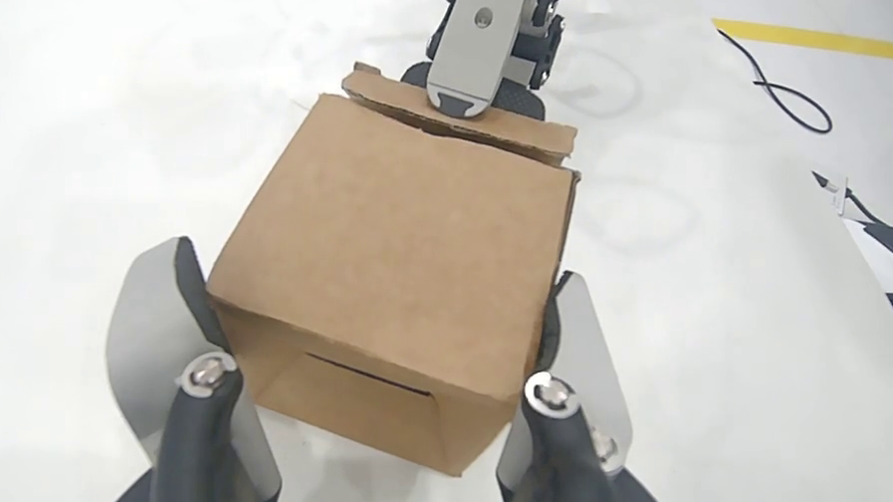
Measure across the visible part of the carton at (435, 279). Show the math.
Actual size ≈ 7.9 cm
Edge pixels: (239, 221), (544, 312)
Size in pixels = √((544 - 239)² + (312 - 221)²) = 318 px
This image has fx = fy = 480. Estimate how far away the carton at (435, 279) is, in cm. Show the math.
Depth = focal length × actual size / size in pixels = 480 × 7.9 / 318 = 11.9 cm
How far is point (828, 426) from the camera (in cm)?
19.3
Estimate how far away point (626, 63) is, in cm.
31.5
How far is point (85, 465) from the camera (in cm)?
15.9
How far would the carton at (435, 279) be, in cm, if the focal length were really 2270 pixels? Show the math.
Depth = focal length × actual size / size in pixels = 2270 × 7.9 / 318 = 56.4 cm
